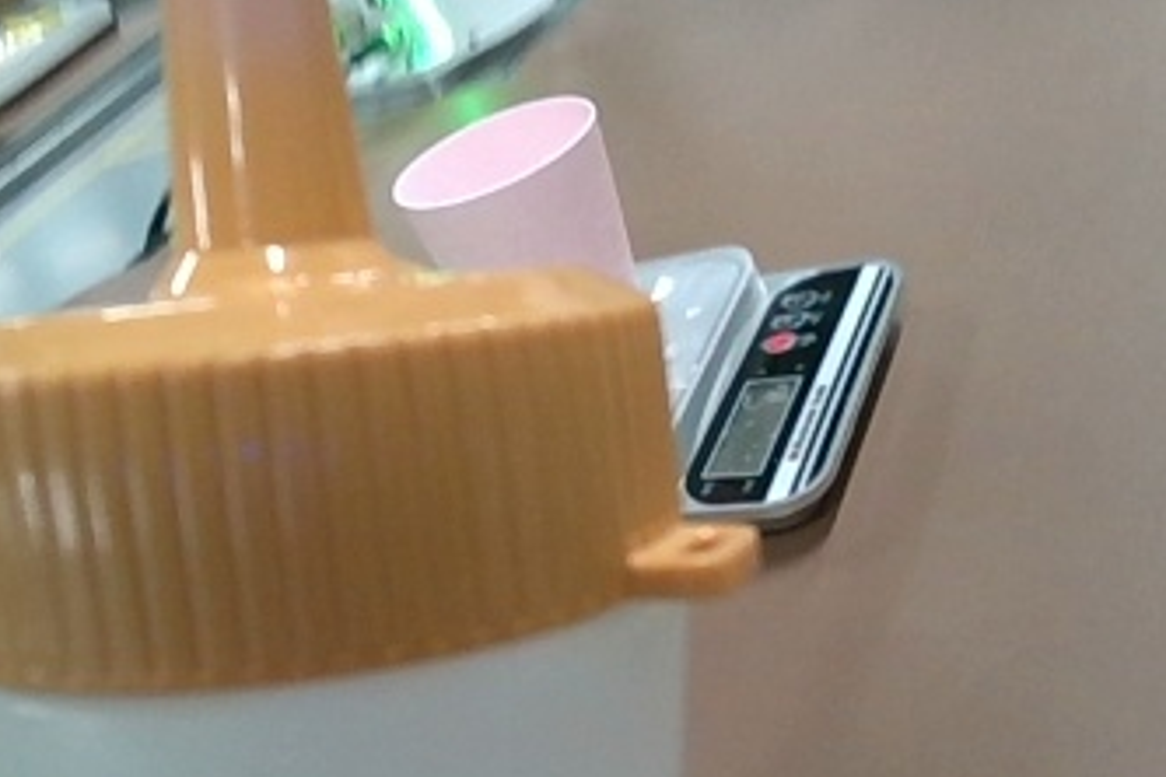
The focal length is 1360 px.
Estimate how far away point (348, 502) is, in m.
0.073
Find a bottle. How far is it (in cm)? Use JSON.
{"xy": [313, 561], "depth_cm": 7.3}
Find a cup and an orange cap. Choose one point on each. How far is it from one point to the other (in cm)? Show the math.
Cup: pixel (516, 194), depth: about 44.5 cm
Orange cap: pixel (334, 460), depth: about 7.3 cm
Offset in the image plane: about 10.8 cm
Depth offset = 44.5 - 7.3 = 37.2 cm
Total distance = sqrt(offset in the image plane^2 + depth offset^2) = sqrt(10.8^2 + 37.2^2) = 38.7 cm
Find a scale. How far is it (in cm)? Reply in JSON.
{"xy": [772, 355], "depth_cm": 49.1}
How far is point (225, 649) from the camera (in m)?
0.074
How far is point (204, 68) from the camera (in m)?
0.087
